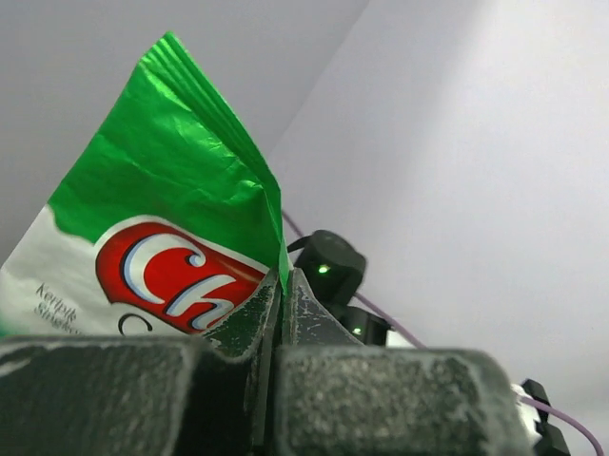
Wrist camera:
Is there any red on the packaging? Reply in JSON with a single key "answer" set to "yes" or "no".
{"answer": "yes"}
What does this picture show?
A robot gripper's dark fingers hold the corner of a shiny green and white bag with a red logo, with pale walls and some black equipment behind it.
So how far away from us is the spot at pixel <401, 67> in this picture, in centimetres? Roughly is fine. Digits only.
72
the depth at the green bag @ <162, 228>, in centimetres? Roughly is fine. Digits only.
14
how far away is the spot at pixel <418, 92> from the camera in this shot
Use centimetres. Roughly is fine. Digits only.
71
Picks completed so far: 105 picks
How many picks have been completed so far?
105 picks
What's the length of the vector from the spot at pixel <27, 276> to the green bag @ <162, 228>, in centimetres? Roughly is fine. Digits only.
6
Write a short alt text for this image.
A green and white snack bag held in a gripper against a pale background.
